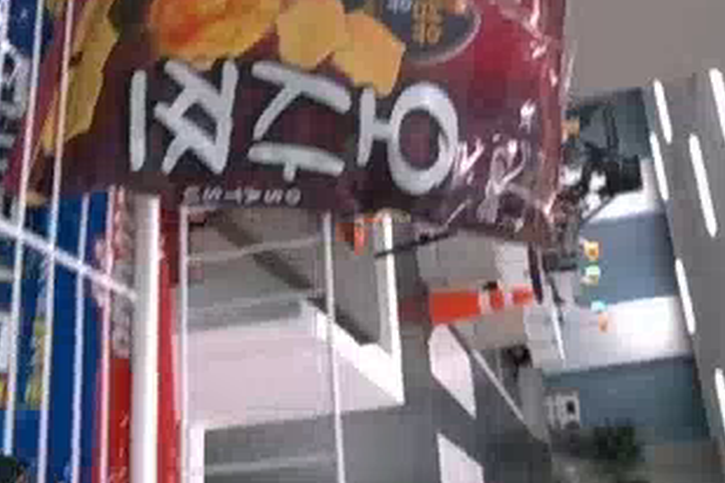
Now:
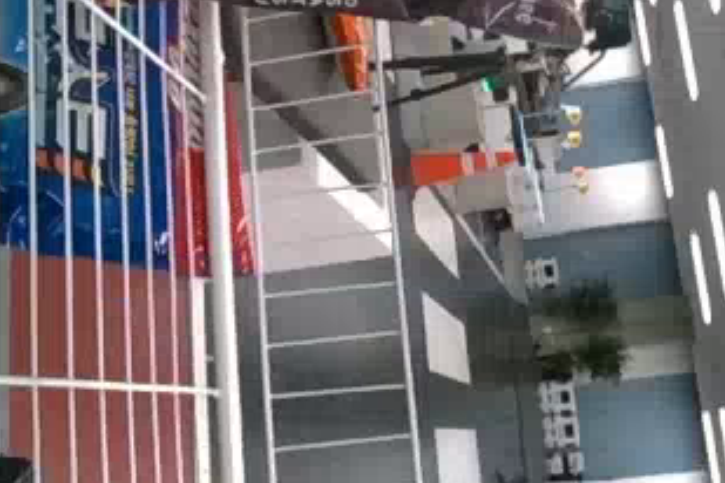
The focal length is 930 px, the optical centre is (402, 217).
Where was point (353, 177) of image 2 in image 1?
[351, 327]
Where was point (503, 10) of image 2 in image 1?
[463, 206]
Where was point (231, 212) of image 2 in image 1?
[158, 430]
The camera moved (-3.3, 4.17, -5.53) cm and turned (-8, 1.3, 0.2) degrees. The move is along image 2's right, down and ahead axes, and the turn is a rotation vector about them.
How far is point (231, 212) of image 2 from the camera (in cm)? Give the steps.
Same point in image 1: (158, 430)
Lens distortion: small
Corrected for the turn = (158, 430) rotated by (8, -1.3, -0.2) degrees = (141, 298)
Parallax in x = 141 - 231 = -90 px
Pixels from centre = 141 - 402 = -261 px
Depth = (focal length * move right - pixels from centre * move ahead) / parallax = (930 * (-3.3) - (-261) * (-5.53)) / (-90) = (-3069 - 1443.33) / (-90) = -4512.33 / (-90) = 50.1 cm
